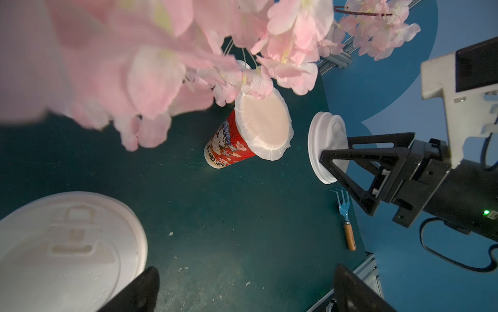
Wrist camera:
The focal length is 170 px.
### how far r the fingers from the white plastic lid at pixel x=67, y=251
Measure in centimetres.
Approximately 11.9cm.

